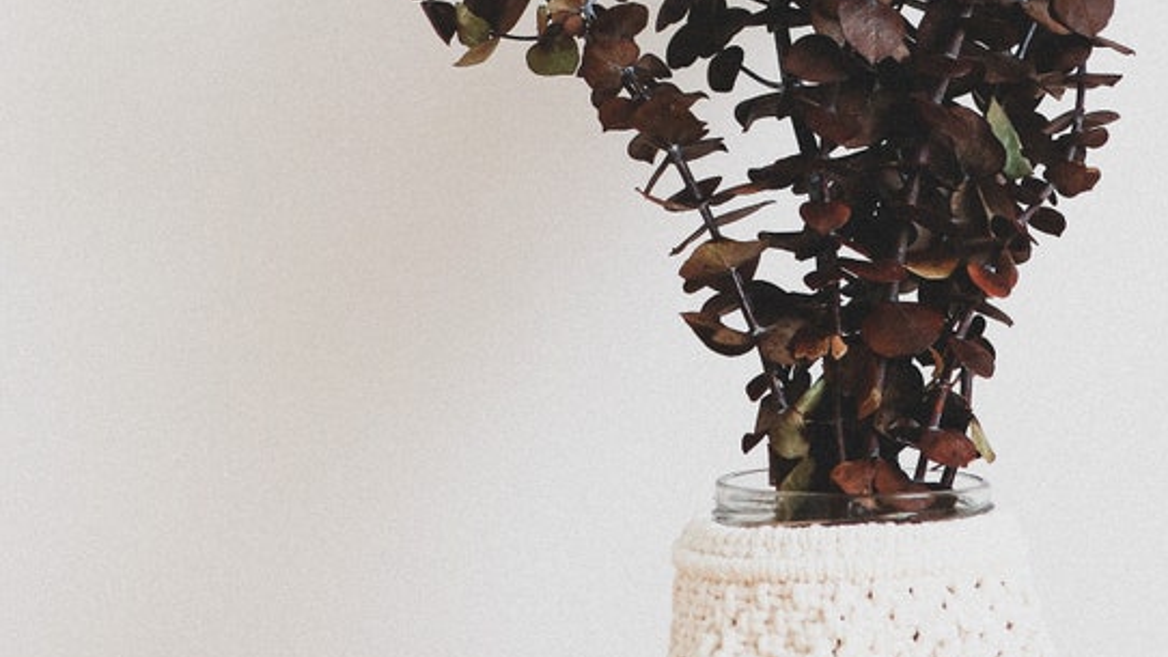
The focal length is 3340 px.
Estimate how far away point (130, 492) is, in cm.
110.0
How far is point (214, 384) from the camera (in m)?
1.10
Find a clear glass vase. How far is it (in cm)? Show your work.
Location: (843, 507)
Edges: (714, 505), (992, 502)
Size in the image = sqrt((992 - 714)^2 + (505 - 502)^2) = 278 px
Physical size ≈ 7.9 cm
Depth = focal length * physical size / size in the image = 3340 * 7.9 / 278 = 94.9 cm
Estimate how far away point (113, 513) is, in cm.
110.0
